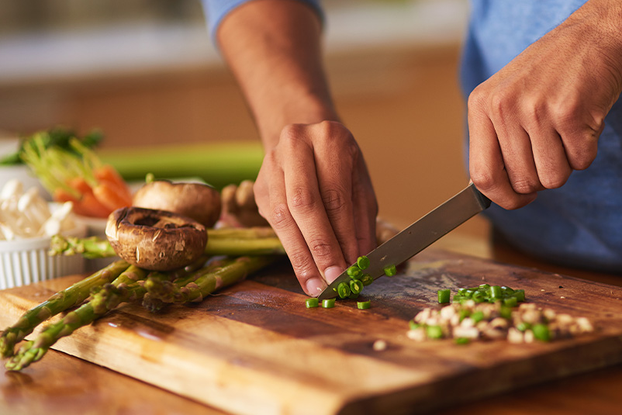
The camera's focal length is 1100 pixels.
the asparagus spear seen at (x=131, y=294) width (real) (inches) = 0.6
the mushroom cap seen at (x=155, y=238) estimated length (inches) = 2.4
